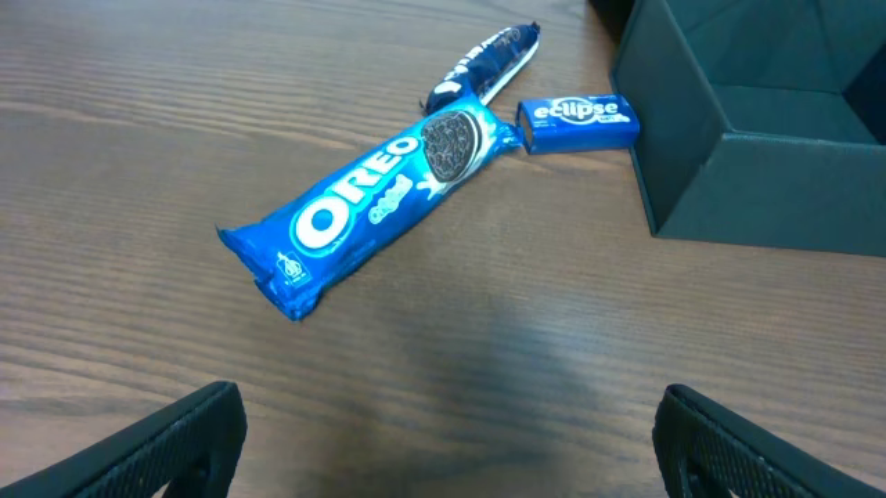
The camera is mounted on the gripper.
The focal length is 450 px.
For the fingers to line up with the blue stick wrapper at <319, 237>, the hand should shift 6.1 cm to the left.
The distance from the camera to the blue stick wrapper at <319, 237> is 21.6 cm.
